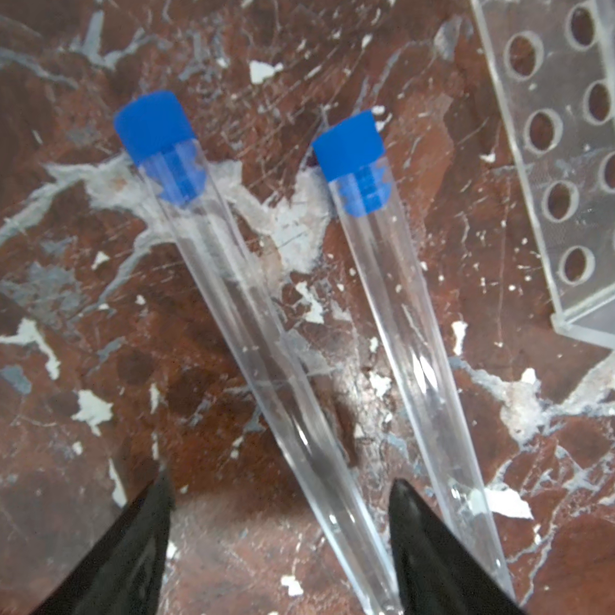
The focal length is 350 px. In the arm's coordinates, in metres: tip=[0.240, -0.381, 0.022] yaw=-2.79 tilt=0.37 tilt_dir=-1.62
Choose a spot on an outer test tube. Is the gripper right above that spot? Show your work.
Outer test tube: at (348, 146)
Spot straight below the gripper: (268, 474)
Gap right in the picture ≈ 0.017 m
Gap up in the picture ≈ 0.084 m
Picture right, in the arm's axes = (cos(yaw), sin(yaw)) = (cos(-2.79), sin(-2.79)) = (-0.939, -0.344)
Picture up, in the arm's axes = (-sin(yaw), cos(yaw)) = (0.344, -0.939)
Move = gap right * picture right + gap up * picture up = 0.017 * (-0.939, -0.344) + 0.084 * (0.344, -0.939) = (0.013, -0.085) m
Target = tip + move = (0.240, -0.381) + (0.013, -0.085) = (0.253, -0.466) m
Distance to move = sqrt(0.013^2 + (-0.085)^2) = 0.086 m
Lined up (within 0.02 m)? 0.086 >= 0.02, so no
